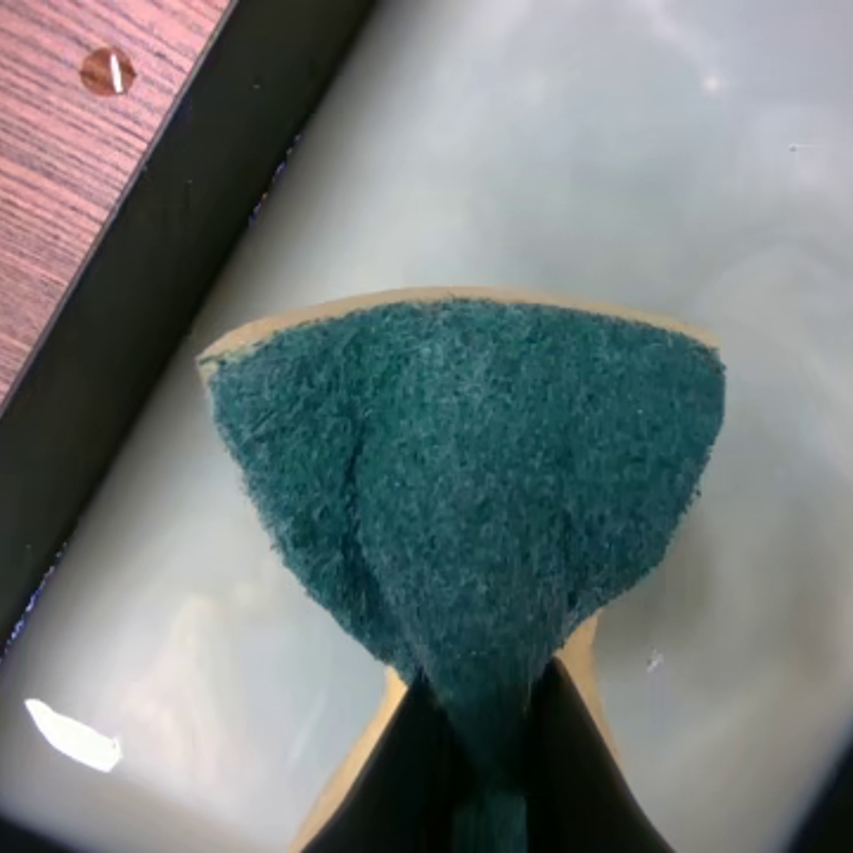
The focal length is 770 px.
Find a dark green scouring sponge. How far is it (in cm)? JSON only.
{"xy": [472, 427], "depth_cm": 8.1}
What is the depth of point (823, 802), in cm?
17.1
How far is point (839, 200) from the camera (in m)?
0.167
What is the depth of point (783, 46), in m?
0.164
